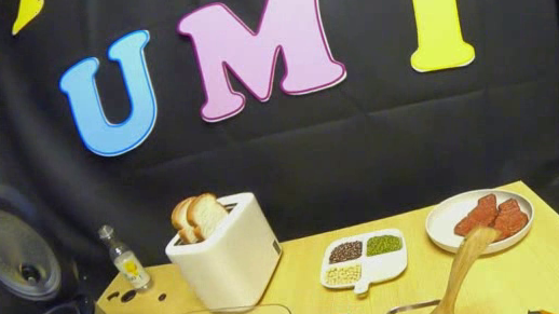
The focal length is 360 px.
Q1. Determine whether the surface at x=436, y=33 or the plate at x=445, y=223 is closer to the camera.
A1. The plate at x=445, y=223 is the nearer one.

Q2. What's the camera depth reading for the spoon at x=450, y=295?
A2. The spoon at x=450, y=295 sits about 279 millimeters away.

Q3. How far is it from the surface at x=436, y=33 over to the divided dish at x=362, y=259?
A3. 605 millimeters or so.

